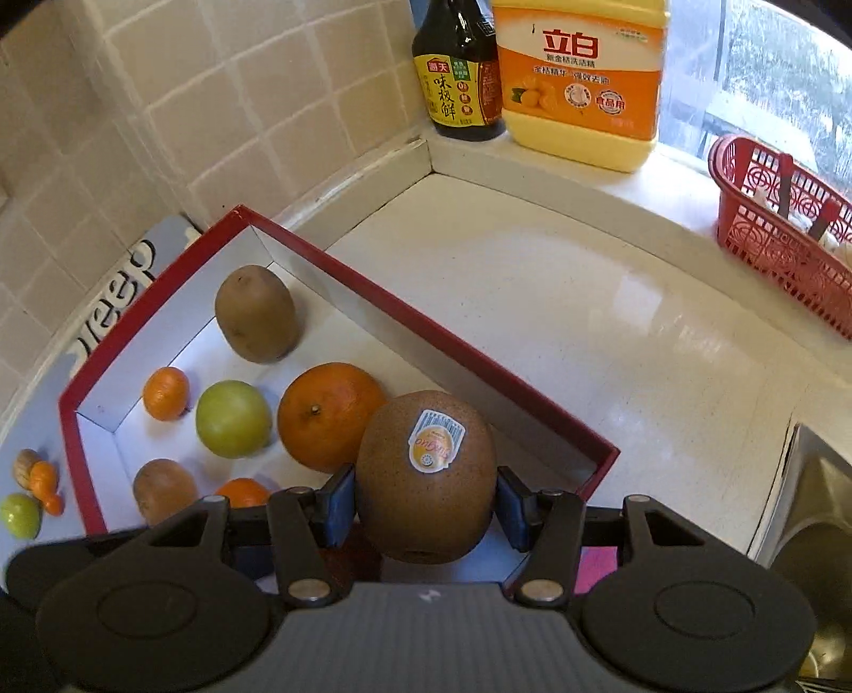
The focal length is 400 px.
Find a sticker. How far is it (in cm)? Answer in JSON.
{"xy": [436, 441], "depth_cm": 11.2}
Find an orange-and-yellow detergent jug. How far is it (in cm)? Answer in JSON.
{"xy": [583, 86], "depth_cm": 23.7}
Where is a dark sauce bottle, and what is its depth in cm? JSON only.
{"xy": [461, 80], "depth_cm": 29.1}
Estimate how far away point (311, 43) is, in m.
0.23
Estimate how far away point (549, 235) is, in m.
0.33
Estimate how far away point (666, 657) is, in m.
0.04
